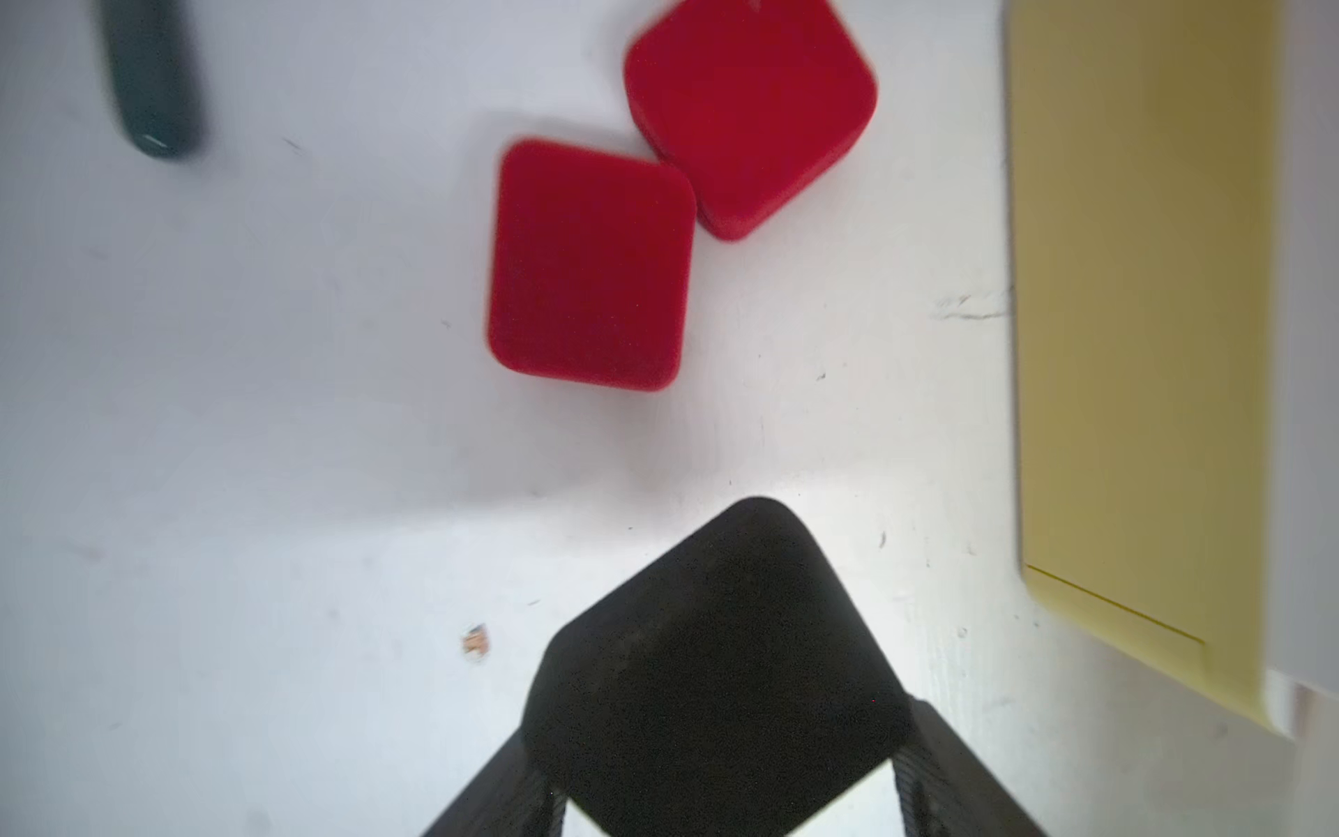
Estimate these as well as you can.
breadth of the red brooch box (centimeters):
6
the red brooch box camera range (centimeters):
13
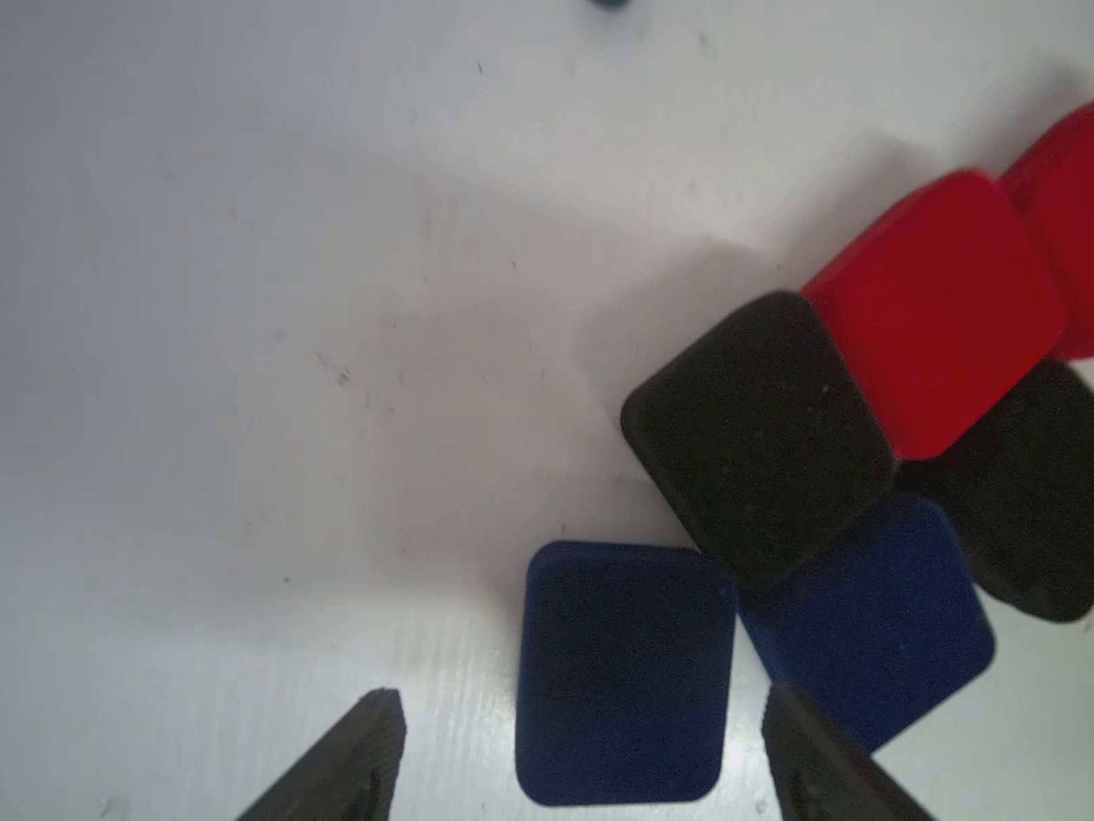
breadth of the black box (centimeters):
6
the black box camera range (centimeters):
12
